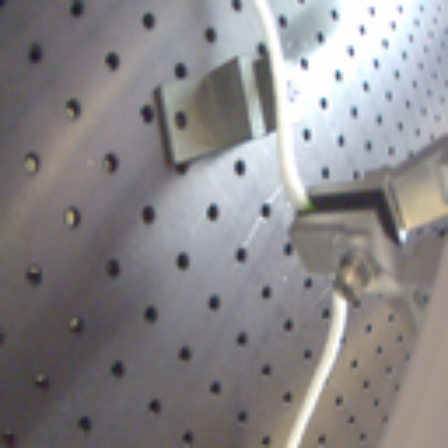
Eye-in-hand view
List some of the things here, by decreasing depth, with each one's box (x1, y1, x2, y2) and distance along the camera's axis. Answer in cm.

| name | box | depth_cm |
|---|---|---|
| metal bracket | [158, 56, 273, 164] | 16.9 |
| white cable | [256, 0, 308, 210] | 15.3 |

